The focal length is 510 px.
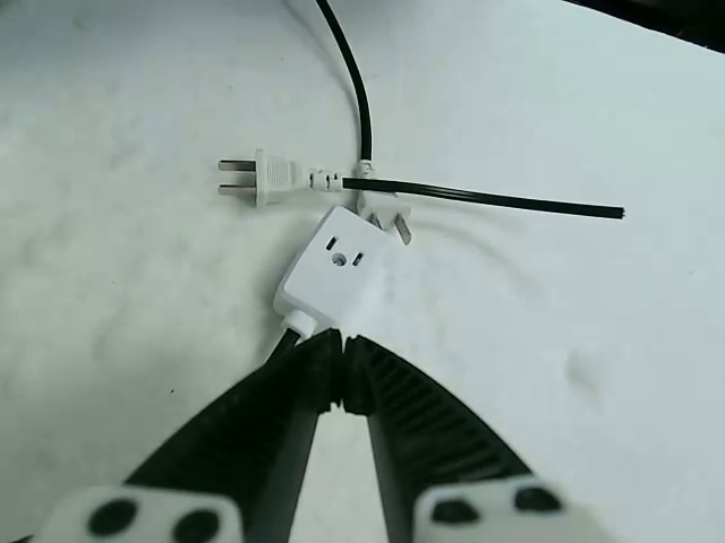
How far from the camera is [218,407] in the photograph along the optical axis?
0.341ft

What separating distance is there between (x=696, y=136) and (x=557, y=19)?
13.5cm

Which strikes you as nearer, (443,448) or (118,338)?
(443,448)

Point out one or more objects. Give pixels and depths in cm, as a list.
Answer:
- white outlet socket (338, 266): 21.6 cm

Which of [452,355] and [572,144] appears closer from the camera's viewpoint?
[452,355]

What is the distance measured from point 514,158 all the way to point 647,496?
185 mm

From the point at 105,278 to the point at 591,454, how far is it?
0.217 meters

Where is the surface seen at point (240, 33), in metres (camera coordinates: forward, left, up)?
(0.293, 0.066, 0.133)

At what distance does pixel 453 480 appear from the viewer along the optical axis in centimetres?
8.3

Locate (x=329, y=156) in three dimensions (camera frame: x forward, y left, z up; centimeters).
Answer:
(26.6, 1.4, 5.7)

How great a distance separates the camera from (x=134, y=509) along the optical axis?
0.074m

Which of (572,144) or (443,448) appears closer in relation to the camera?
(443,448)

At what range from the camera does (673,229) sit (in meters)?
0.311

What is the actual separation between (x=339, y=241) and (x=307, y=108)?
3.84 inches

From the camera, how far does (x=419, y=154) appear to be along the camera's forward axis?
0.932 feet

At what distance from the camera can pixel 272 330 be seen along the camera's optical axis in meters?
0.217

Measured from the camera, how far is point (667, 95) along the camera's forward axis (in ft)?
1.299

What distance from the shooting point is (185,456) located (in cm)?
8.9
